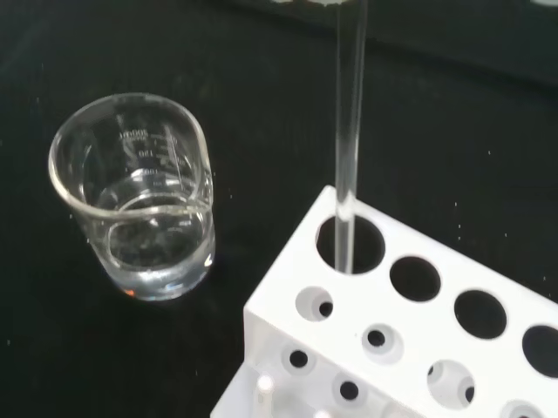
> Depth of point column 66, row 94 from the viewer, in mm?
378 mm
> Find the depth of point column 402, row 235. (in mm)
232 mm
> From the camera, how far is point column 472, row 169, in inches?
14.2 in
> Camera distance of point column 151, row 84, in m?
0.387 m
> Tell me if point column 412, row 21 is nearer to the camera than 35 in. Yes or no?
yes
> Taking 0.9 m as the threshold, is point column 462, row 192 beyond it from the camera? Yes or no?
no
